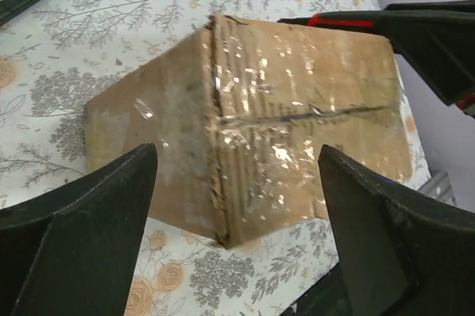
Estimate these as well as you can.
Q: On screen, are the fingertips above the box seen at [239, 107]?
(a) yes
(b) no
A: (b)
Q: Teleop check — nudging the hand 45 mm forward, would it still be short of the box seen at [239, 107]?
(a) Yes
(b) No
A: (b)
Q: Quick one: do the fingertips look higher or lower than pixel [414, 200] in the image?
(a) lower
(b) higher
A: (b)
